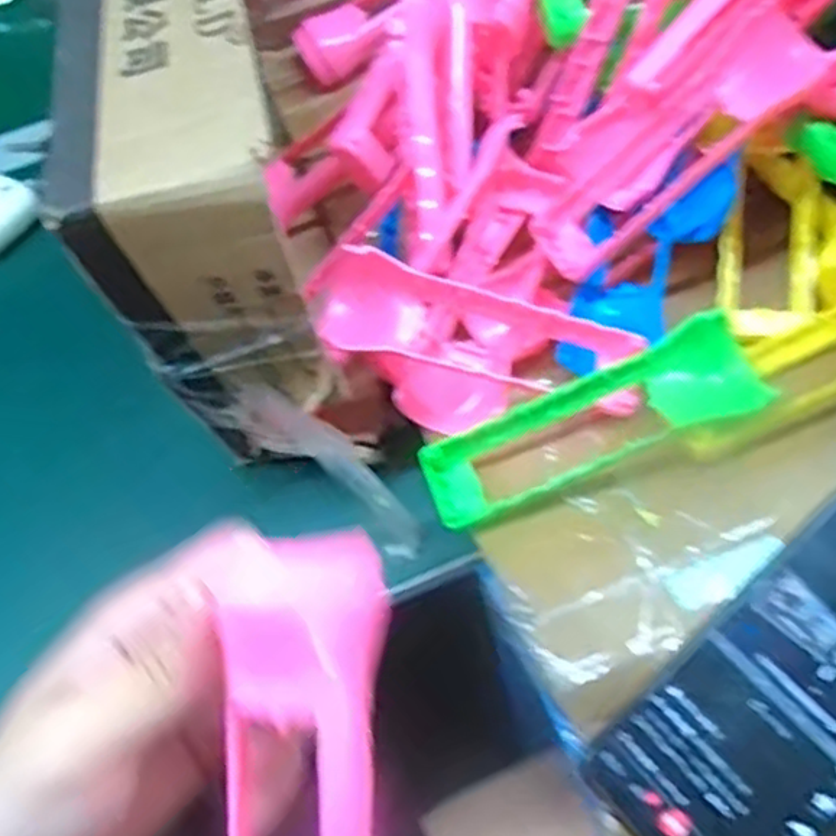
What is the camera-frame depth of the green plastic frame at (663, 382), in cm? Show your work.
Edge pixels: (433, 505), (744, 356)
Real size parallel to the image plane ≈ 15.6 cm
Size in pixels = √((744 - 433)² + (505 - 356)²) = 345 px
Focal length ≈ 850 px
Distance from the camera = focal length · real size / size in pixels = 850 · 15.6 / 345 = 38.4 cm
